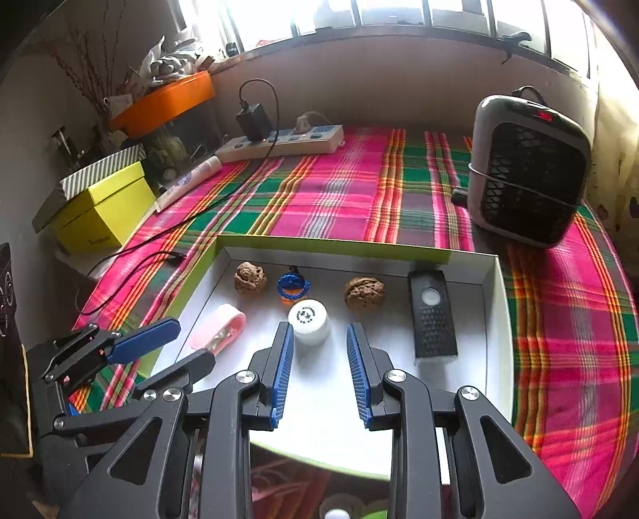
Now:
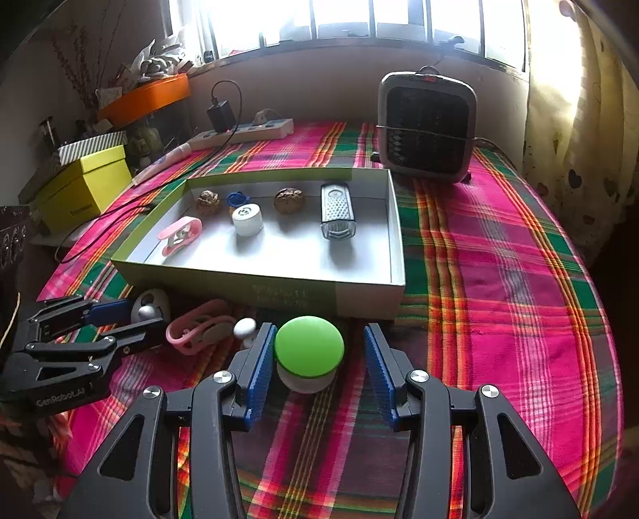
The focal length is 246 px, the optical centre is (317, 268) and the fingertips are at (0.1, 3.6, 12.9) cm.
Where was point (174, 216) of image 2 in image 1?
[207, 288]
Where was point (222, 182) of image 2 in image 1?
[267, 245]
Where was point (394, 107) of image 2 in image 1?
[500, 151]
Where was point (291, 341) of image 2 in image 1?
out of view
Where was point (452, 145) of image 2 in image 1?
[560, 210]
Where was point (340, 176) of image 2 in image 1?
[433, 257]
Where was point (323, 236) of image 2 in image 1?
[414, 362]
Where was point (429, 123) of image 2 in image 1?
[538, 178]
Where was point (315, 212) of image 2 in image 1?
[399, 307]
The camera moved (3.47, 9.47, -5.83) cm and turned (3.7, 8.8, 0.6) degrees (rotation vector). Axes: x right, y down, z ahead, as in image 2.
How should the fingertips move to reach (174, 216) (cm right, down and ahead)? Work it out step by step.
In image 1: (207, 288)
Lens distortion: too large to triangulate
Estimated depth ≈ 24.8 cm
Right of the camera ≈ -16.7 cm
Down from the camera ≈ -6.0 cm
From the fingertips = (right, down, depth) - fingertips = (-16.7, -6.0, 24.8) - (0.1, 3.6, 12.9) = (-16.8, -9.6, 11.9) cm
Between the fingers? no
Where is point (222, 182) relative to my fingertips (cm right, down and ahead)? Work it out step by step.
In image 1: (267, 245)
Lens distortion: too large to triangulate
Estimated depth ≈ 25.8 cm
Right of the camera ≈ -11.0 cm
Down from the camera ≈ -10.0 cm
From the fingertips = (right, down, depth) - fingertips = (-11.0, -10.0, 25.8) - (0.1, 3.6, 12.9) = (-11.1, -13.6, 12.9) cm
Between the fingers? no
